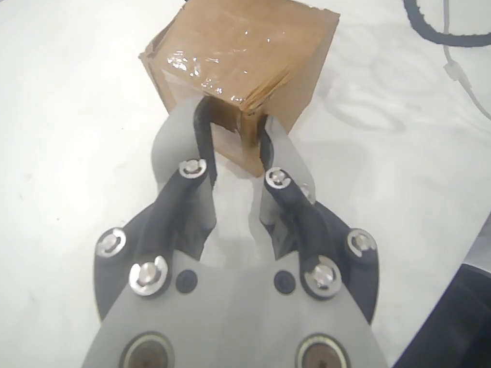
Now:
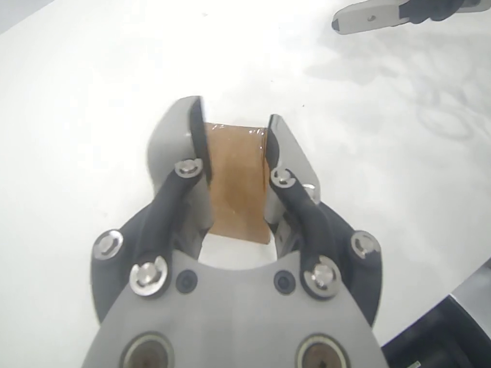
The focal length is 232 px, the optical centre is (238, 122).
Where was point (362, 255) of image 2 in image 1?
on the gripper
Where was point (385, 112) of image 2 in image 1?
[354, 22]
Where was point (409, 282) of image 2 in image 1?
[450, 176]
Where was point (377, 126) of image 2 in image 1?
[350, 33]
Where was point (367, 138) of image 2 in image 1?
[343, 44]
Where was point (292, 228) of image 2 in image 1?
on the gripper
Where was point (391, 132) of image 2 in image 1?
[365, 36]
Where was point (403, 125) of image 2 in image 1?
[376, 29]
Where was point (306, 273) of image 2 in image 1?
on the gripper
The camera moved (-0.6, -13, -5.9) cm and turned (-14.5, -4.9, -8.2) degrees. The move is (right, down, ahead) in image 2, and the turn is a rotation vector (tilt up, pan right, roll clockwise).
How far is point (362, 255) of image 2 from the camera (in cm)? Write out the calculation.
Same point in image 1: it moves with the camera, so can't triangulate
Depth by eye ≈ 6.9 cm
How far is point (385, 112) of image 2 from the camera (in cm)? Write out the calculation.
Same point in image 1: (354, 22)
Lens distortion: small
With the camera's turn undone = (354, 22) rotated by (14.5, 4.9, 8.2) degrees = (422, -42)
Parallax in y = -42 - 112 = -154 px
Pixels from centre = -42 - 122 = -164 px
Depth = (focal length * move down - pixels from centre * move ahead) / parallax = (232 * (-13) - (-164) * (-5.9)) / (-154) = (-3016 - 967.6) / (-154) = -3983.6 / (-154) = 25.9 cm
